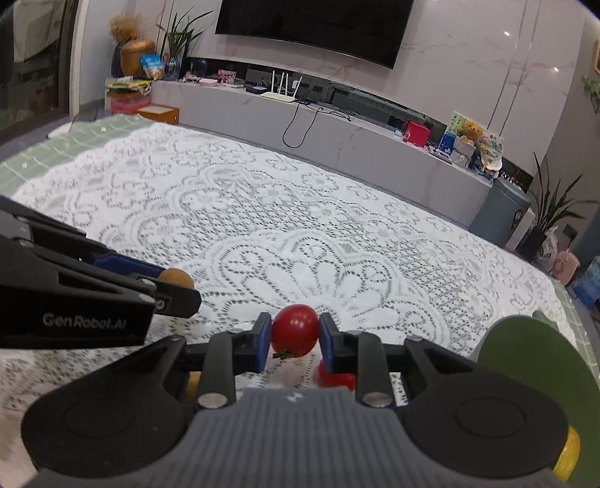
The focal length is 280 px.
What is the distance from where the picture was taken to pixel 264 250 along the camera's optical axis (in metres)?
0.28

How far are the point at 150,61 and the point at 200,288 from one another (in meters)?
2.29

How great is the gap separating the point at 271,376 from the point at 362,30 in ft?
5.87

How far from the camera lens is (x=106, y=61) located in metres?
1.70

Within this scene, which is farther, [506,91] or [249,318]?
[506,91]

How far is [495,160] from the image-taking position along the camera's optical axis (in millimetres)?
1383

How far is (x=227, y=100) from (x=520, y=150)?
1.98 metres

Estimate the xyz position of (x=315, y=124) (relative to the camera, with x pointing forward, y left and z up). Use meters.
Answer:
(1.513, -0.114, 0.742)

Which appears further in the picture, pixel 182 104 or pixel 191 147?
pixel 182 104

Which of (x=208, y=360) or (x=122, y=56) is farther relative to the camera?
(x=122, y=56)

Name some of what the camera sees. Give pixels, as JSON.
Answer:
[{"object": "white floral lace cloth", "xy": [300, 225]}, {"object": "small red fruit", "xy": [332, 377]}]

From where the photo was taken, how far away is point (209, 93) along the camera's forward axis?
1583 mm

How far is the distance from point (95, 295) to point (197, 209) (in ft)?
0.81

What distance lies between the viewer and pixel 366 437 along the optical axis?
4.5 cm

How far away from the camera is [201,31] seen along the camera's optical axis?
154.2 cm

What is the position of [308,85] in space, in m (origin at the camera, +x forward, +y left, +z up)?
(1.608, -0.082, 1.088)

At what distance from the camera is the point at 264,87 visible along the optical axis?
1628 millimetres

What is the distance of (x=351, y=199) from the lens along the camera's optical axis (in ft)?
1.35
